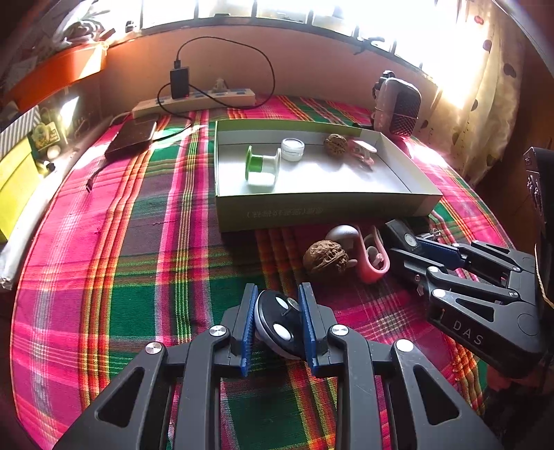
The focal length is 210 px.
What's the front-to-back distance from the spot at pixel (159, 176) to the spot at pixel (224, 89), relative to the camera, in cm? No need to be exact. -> 17
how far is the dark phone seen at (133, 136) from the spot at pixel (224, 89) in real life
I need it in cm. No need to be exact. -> 23
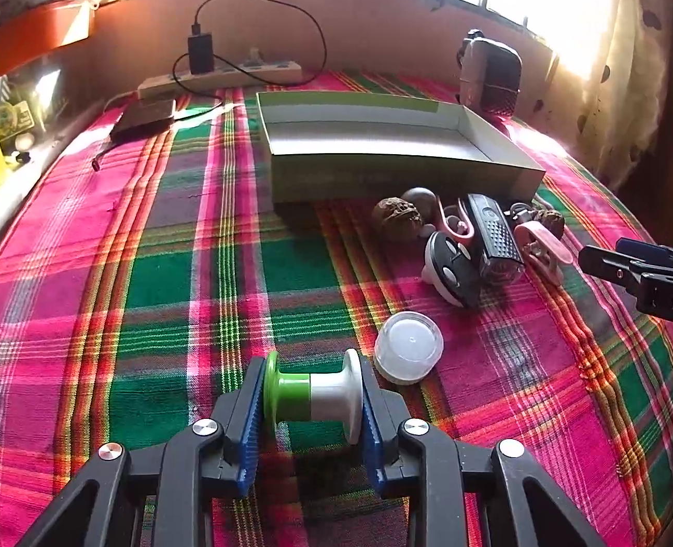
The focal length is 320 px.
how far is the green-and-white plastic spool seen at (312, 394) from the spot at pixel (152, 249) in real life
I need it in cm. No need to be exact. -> 13
